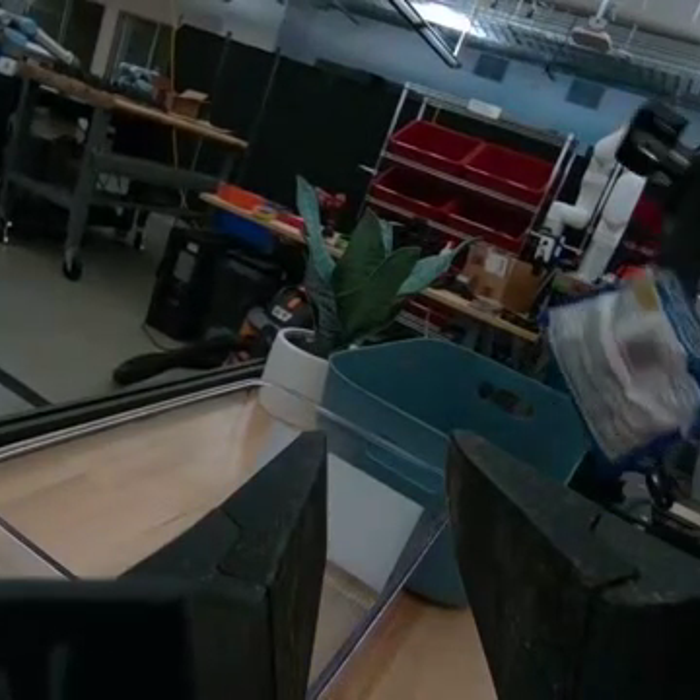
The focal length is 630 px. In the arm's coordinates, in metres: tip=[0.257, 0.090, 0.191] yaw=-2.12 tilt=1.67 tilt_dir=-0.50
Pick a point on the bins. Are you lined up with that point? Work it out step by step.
Bins: pixel (384, 545)
Spot straight below the gripper: below the image
Error right in the image ≈ 0.077 m
Error up in the image ≈ 0.261 m
Image right, in the arm's axes = (cos(yaw), sin(yaw)) = (cos(-2.12), sin(-2.12)) = (-0.522, -0.853)
Image up, in the arm's axes = (-sin(yaw), cos(yaw)) = (0.853, -0.522)
Move = error right * image right + error up * image up = 0.077 * (-0.522, -0.853) + 0.261 * (0.853, -0.522) = (0.182, -0.202) m
Goal = tip + move = (0.257, 0.090) + (0.182, -0.202) = (0.439, -0.112) m
Distance to move = sqrt(0.182^2 + (-0.202)^2) = 0.272 m
Lined up (within 0.02 m)? 0.272 >= 0.02, so no
